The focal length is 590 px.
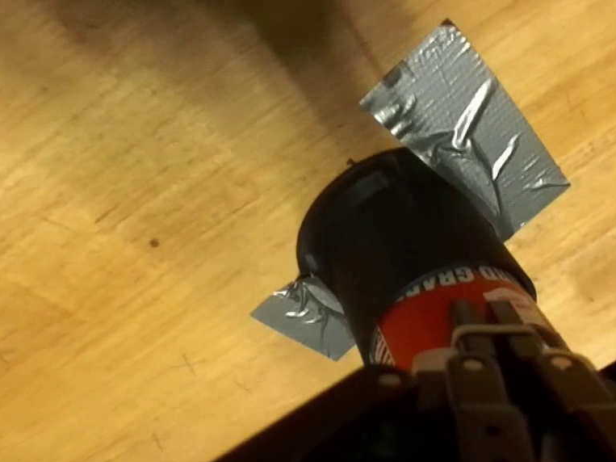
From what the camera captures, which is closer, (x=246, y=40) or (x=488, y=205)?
(x=246, y=40)

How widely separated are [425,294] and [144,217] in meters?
0.127

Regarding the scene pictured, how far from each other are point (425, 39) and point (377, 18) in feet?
0.075

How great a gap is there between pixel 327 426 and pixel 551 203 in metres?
0.253

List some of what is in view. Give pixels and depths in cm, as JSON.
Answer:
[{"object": "wooden table", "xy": [57, 405], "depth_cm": 32.7}, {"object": "orange label", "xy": [416, 329], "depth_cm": 21.3}]

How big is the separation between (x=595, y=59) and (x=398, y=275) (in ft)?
0.459

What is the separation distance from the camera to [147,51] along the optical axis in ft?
0.732

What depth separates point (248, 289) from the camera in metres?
0.305

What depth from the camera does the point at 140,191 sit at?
0.846ft

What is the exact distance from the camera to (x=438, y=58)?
246 mm

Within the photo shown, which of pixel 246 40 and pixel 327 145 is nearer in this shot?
pixel 246 40

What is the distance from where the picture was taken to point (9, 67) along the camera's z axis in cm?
21.8

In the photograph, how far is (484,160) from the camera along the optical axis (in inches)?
11.13

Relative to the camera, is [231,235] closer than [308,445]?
No

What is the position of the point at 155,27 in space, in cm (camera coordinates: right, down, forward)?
(-5.3, -7.1, 21.8)

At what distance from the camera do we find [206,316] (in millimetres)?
310

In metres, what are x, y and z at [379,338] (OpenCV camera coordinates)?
(0.028, 0.042, 0.227)

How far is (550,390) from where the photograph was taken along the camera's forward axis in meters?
0.109
